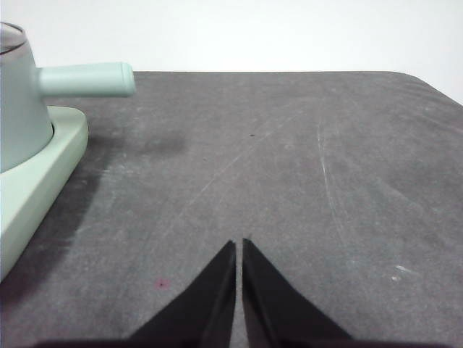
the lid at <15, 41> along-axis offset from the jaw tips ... 0.183 metres
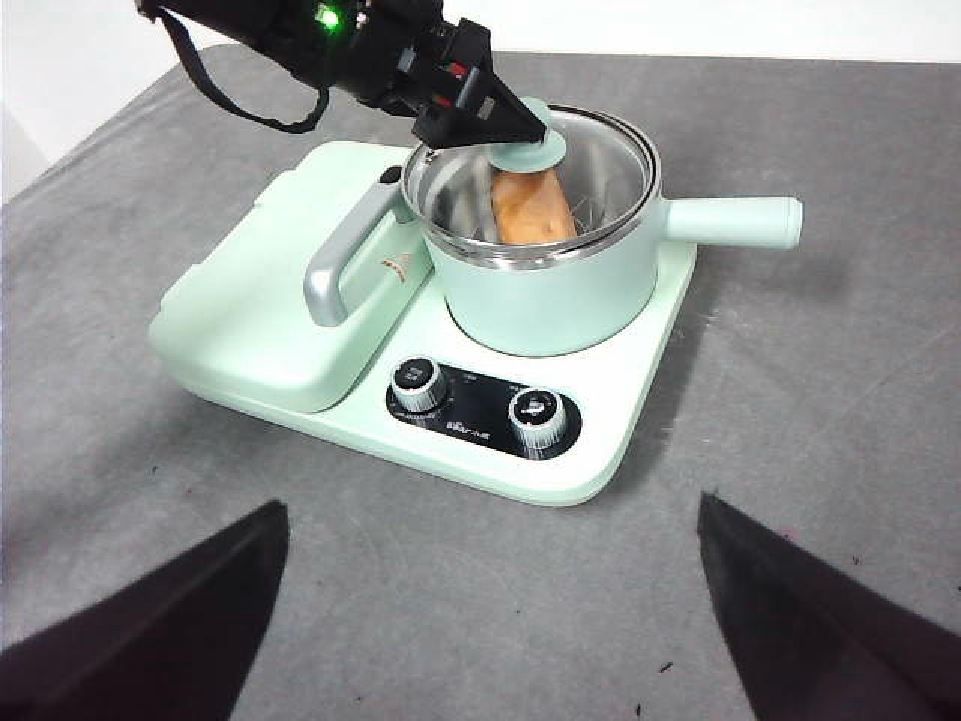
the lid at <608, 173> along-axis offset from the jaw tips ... 0.366 metres
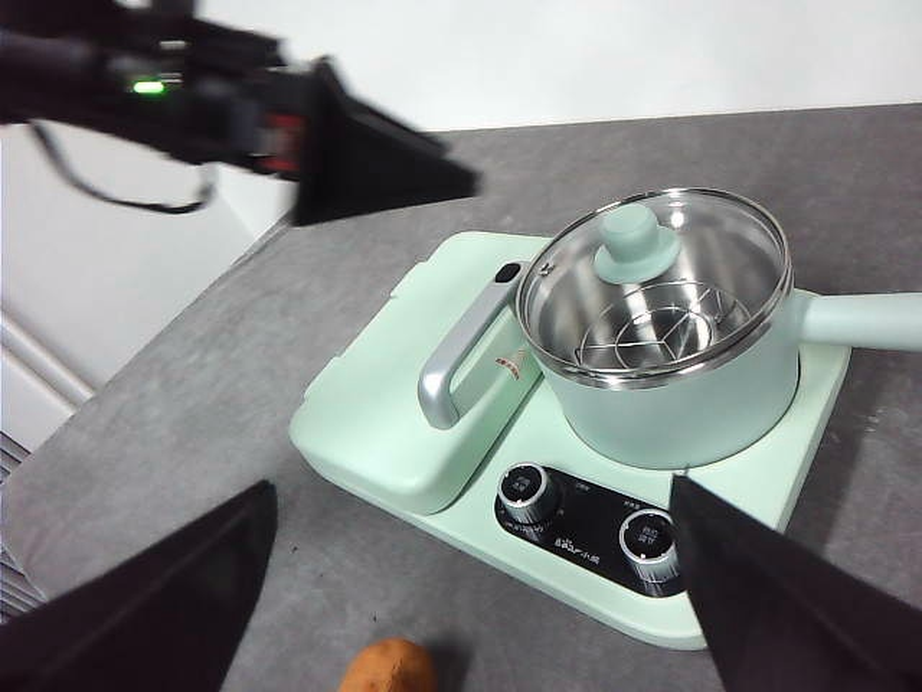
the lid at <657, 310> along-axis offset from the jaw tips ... 0.300 metres
